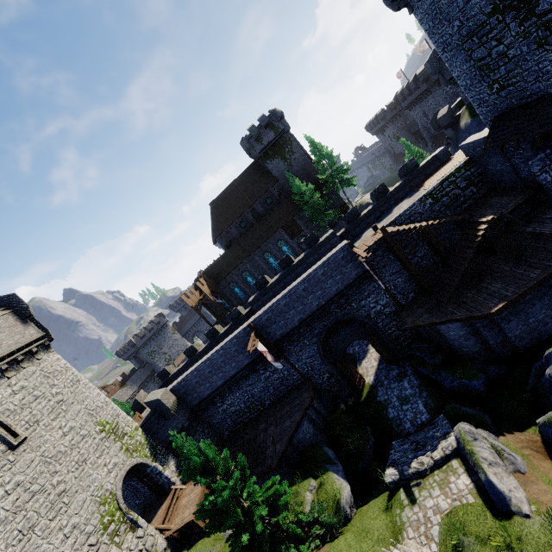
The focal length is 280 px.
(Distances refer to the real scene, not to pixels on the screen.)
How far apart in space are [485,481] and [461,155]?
67.6 feet

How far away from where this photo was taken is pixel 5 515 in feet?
41.0

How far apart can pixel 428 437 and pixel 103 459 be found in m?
19.2

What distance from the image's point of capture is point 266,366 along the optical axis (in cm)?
2331

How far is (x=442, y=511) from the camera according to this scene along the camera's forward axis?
434 inches

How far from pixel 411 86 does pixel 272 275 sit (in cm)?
4066

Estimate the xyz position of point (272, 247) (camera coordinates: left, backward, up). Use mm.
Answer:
(497, -45406, 4612)

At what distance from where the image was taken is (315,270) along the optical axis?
68.2ft

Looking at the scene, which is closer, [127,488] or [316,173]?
[127,488]

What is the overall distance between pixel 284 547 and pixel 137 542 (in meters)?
9.07

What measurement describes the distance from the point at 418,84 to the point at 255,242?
38580mm

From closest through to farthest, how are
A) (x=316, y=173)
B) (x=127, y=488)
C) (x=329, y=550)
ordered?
(x=329, y=550) → (x=127, y=488) → (x=316, y=173)

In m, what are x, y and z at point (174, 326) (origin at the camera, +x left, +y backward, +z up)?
(28.11, -76.56, -14.00)

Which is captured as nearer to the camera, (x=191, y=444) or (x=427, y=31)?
(x=191, y=444)

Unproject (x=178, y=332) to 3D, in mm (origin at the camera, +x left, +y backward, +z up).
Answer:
(27200, -76688, -15697)

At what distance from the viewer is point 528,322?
52.9 ft

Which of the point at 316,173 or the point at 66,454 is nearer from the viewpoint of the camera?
the point at 66,454

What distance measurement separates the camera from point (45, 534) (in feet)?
42.8

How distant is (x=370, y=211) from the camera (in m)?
23.5

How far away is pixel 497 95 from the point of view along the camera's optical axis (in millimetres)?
14430

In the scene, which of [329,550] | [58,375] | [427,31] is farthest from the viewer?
[58,375]

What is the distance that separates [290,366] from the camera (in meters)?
23.2

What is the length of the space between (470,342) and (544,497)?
880cm
